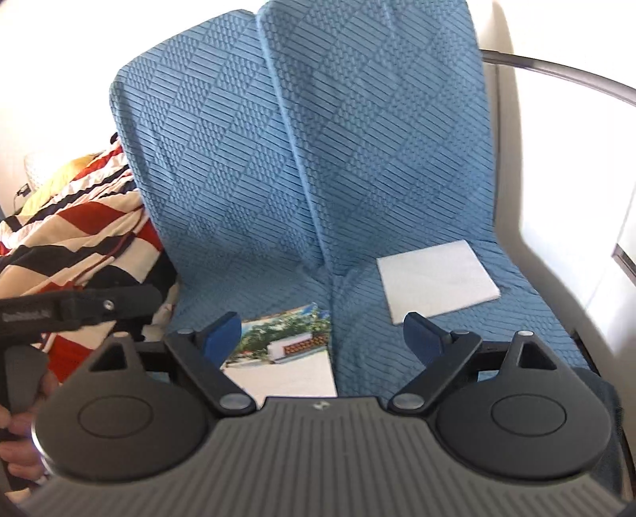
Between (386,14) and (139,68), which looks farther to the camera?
(139,68)

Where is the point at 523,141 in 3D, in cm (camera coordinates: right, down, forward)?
(40.2, -20.5, 45.9)

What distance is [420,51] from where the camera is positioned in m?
0.375

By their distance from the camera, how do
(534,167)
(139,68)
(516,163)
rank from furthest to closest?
(516,163) → (534,167) → (139,68)

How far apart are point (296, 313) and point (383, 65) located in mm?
415

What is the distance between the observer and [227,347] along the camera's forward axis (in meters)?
0.109

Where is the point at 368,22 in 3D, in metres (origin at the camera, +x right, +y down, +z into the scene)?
(0.072, -0.341, 0.352)

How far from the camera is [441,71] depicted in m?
0.390

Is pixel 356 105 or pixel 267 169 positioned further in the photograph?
pixel 267 169

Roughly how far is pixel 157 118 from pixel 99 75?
1.460m

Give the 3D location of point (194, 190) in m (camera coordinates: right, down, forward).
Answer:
(-0.248, -0.105, 0.530)

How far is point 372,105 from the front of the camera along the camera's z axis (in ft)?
1.388

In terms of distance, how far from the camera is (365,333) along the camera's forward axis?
1.477 ft

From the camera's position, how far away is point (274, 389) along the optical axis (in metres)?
0.355

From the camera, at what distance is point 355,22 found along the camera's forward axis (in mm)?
354

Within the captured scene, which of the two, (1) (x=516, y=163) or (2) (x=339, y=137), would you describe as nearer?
(2) (x=339, y=137)

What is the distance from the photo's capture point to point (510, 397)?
0.049 meters

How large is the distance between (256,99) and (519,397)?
1.638 ft

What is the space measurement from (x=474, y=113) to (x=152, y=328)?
73.8 cm

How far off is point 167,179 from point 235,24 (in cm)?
32.2

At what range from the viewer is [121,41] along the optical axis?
108.7cm

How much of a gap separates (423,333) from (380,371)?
0.317 metres

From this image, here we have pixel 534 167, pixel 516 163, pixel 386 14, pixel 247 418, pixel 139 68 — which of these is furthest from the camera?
pixel 516 163
